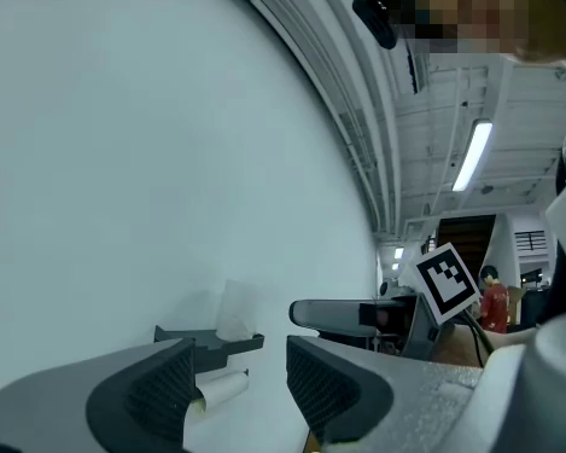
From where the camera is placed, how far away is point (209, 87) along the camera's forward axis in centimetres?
38.8

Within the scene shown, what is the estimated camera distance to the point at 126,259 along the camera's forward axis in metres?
0.196

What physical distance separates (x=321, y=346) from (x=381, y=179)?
2443 mm

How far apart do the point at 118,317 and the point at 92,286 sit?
0.058 m

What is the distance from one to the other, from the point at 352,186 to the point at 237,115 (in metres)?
1.818

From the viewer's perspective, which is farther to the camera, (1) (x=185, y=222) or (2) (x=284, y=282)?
(2) (x=284, y=282)

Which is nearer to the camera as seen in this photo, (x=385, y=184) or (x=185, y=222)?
(x=185, y=222)

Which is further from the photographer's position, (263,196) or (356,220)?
(356,220)

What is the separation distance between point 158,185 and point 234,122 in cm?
30.4

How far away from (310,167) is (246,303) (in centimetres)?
78.7

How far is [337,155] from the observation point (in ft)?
5.152

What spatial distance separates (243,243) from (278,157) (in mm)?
364

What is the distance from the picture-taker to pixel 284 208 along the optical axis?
2.020 ft

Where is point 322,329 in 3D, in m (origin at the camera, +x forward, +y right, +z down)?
(0.147, 0.038, 0.089)

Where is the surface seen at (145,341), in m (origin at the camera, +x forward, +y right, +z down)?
(0.194, -0.203, 0.175)

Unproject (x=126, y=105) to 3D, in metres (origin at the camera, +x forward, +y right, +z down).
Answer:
(0.209, -0.251, -0.216)

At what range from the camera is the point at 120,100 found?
0.655 ft

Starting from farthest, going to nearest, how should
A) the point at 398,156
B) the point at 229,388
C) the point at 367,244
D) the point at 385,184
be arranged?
the point at 367,244 > the point at 385,184 > the point at 398,156 > the point at 229,388

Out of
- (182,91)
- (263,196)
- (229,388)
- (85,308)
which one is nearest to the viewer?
(85,308)

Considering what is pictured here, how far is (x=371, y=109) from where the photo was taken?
4.290 feet

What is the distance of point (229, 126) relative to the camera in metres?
0.437

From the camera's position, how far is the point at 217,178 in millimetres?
378

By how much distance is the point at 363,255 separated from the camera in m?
2.301
